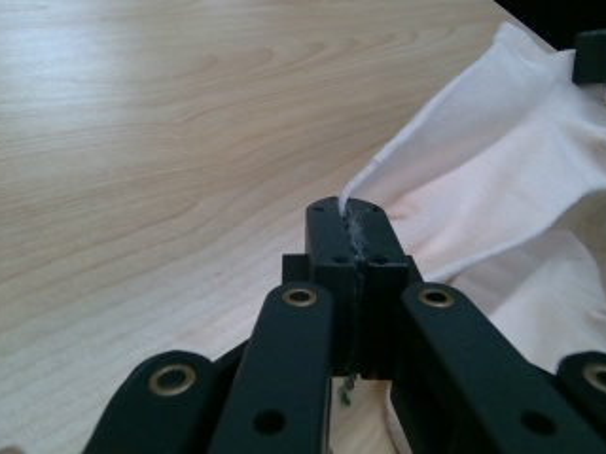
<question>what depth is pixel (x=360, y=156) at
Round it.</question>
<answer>about 24cm</answer>
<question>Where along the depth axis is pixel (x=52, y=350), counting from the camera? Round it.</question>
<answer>about 13cm</answer>
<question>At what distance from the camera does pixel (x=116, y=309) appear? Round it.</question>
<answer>about 15cm</answer>
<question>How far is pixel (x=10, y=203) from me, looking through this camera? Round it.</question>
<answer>about 15cm</answer>
